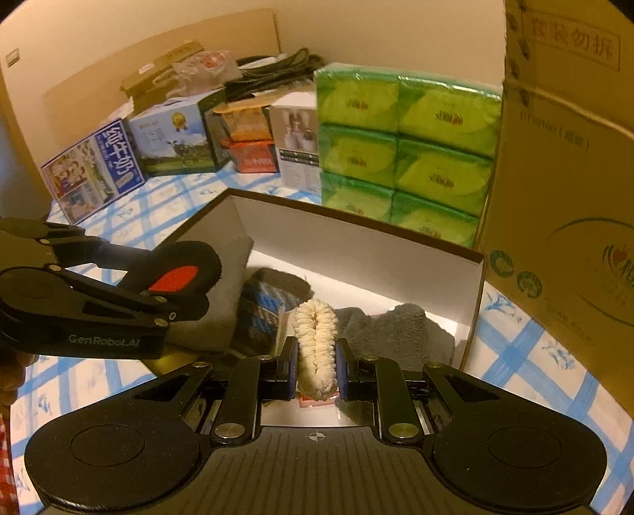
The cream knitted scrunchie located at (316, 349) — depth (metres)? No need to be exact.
Roughly 0.14 metres.
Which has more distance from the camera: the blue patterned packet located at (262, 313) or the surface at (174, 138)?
The surface at (174, 138) is deeper.
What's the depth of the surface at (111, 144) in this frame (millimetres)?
Approximately 624 millimetres.
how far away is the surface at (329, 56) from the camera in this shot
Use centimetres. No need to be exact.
It's about 109 centimetres away.
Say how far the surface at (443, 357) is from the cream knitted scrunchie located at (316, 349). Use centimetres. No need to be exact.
Straight line: 14 centimetres.
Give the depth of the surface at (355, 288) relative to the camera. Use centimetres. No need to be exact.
It's 39 centimetres away.
